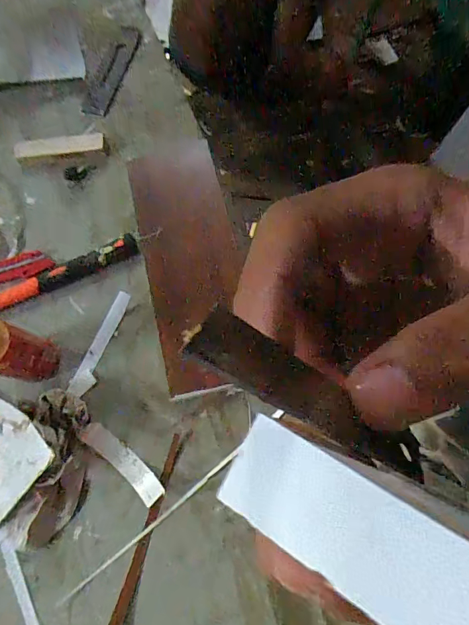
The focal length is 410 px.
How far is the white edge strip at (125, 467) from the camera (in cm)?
47.1
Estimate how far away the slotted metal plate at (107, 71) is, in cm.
64.5
